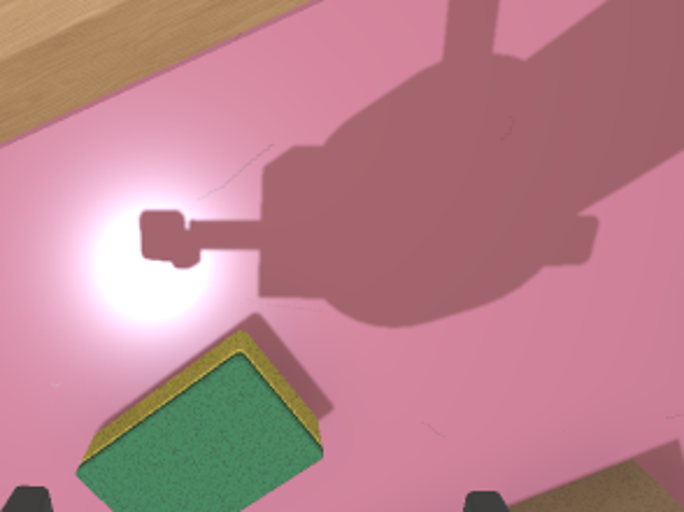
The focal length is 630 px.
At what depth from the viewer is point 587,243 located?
278mm

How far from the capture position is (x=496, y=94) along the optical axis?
26.0 cm

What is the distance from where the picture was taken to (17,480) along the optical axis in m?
0.270

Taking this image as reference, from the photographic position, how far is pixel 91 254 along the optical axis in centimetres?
25.3

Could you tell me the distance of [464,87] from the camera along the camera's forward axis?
10.16 inches

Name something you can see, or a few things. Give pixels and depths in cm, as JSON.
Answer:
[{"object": "sponge", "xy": [203, 448], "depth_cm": 24.3}]

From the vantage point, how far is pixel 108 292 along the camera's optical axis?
0.257 meters

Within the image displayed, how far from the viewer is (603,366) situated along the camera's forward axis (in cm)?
29.3

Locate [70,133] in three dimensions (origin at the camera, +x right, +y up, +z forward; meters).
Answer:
(-0.104, 0.045, 0.242)

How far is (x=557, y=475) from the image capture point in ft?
0.997
